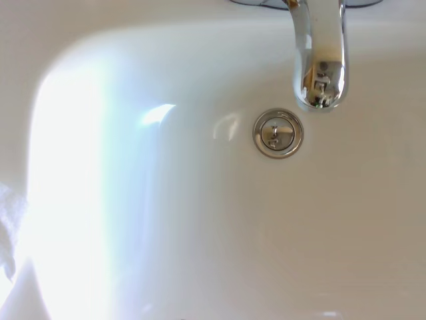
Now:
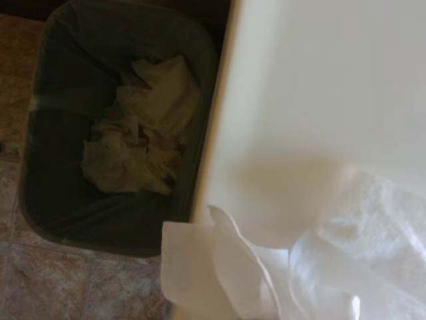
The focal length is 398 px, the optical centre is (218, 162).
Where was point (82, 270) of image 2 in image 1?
out of view
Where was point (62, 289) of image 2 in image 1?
out of view
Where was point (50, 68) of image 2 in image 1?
out of view
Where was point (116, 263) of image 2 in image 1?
out of view
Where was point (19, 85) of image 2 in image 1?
out of view
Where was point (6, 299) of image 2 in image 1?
out of view
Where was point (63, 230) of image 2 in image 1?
out of view
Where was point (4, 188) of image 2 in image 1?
out of view
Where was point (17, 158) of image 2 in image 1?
out of view
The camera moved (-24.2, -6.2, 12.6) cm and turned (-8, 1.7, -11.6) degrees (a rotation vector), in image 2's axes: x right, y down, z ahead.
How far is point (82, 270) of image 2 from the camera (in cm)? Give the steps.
In image 1: out of view, so can't triangulate
Depth ≈ 98.2 cm
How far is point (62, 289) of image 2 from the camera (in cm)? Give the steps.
In image 1: out of view, so can't triangulate
Depth ≈ 98.3 cm
